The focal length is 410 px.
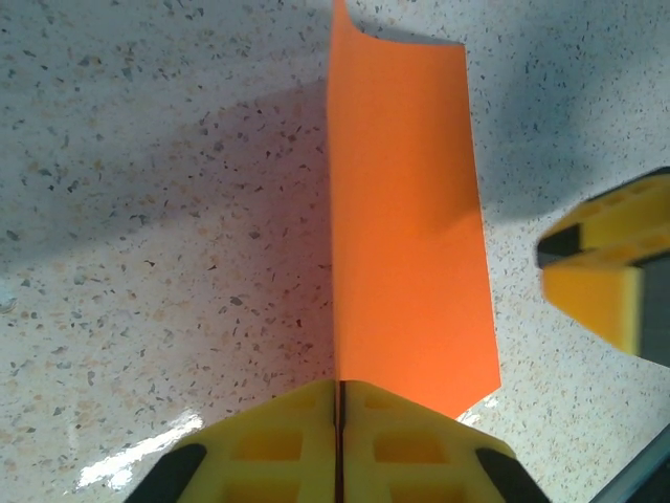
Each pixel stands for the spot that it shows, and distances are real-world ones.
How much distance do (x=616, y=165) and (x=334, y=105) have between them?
21.8 cm

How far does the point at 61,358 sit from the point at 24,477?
4.0 cm

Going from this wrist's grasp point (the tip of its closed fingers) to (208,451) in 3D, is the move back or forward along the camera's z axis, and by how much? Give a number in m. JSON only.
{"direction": "back", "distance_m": 0.032}

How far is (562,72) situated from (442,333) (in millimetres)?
167

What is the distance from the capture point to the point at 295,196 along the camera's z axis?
0.165m

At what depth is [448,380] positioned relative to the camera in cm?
22.0

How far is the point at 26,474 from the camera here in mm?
132

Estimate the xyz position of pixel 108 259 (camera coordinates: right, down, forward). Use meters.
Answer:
(-0.076, 0.003, 0.135)

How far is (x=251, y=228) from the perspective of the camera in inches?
6.20

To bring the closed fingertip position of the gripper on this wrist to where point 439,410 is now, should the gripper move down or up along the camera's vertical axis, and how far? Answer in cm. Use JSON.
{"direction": "down", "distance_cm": 5.2}

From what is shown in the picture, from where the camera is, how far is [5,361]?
0.410 feet

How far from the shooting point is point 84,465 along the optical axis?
0.458 ft

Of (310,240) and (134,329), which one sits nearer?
(134,329)

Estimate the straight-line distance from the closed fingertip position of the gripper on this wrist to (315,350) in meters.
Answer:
0.086

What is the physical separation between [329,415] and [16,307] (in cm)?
11.1

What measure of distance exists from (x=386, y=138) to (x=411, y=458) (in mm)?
141

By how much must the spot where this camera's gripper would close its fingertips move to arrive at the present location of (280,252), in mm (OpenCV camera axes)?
(-23, -34, 71)

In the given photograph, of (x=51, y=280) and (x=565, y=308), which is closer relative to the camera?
(x=51, y=280)

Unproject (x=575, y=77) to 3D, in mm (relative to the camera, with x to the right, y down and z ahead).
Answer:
(143, -104, 241)

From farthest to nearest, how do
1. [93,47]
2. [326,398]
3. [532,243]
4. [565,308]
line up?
[532,243]
[565,308]
[93,47]
[326,398]

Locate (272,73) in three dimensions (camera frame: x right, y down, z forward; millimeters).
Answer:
(-24, -67, 154)

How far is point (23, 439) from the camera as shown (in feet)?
0.426

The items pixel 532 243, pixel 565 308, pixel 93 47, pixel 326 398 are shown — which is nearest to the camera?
pixel 326 398

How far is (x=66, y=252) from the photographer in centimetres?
12.9

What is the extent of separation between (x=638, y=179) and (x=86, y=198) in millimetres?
229

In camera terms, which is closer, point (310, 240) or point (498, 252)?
point (310, 240)

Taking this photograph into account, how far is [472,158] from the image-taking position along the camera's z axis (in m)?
0.209
